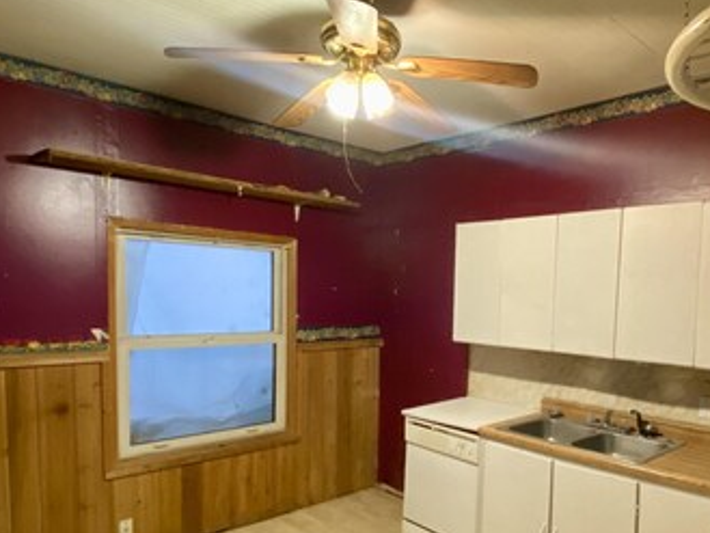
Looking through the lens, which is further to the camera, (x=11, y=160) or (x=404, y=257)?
(x=404, y=257)

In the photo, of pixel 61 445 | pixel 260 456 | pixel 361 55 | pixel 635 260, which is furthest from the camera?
pixel 260 456

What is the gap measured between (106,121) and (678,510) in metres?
3.22

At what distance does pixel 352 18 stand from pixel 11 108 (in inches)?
76.8

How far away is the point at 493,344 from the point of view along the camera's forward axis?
2.94 meters

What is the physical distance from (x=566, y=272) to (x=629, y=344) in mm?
484

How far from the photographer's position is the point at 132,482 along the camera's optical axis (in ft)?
10.2

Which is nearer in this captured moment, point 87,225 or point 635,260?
point 635,260

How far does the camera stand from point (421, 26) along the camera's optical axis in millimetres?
2177

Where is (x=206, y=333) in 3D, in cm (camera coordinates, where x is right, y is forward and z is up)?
(-84, 346, -43)

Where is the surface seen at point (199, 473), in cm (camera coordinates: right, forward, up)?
(-87, 330, -124)

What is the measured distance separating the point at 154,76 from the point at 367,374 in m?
2.27

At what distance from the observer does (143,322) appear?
326 centimetres

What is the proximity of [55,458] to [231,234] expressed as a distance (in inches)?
58.5

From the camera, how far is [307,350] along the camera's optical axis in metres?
3.77

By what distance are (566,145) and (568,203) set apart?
12.5 inches

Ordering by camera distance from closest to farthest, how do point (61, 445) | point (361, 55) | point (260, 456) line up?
point (361, 55)
point (61, 445)
point (260, 456)

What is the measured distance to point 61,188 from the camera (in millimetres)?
3018

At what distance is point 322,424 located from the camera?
3.81 meters

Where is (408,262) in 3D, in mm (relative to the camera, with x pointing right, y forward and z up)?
(434, 3948, 10)

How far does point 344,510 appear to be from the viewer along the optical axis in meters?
3.62

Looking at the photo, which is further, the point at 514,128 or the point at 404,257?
the point at 404,257

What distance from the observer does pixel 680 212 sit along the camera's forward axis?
6.96 ft
